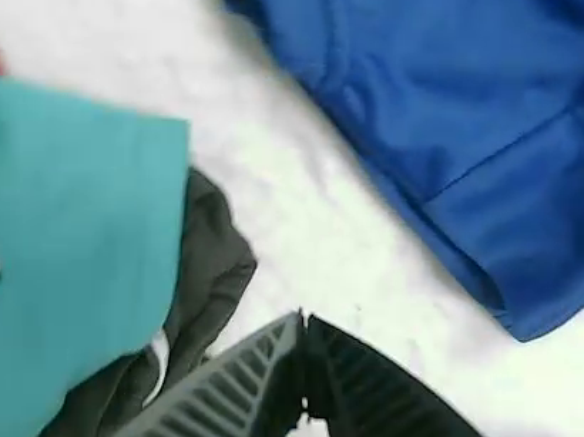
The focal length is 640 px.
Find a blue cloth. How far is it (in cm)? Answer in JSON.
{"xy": [71, 182], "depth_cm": 19.3}
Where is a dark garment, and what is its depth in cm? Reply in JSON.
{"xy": [217, 258], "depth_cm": 22.9}
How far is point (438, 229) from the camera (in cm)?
23.4
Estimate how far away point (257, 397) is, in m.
0.103
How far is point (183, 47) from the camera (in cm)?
23.2
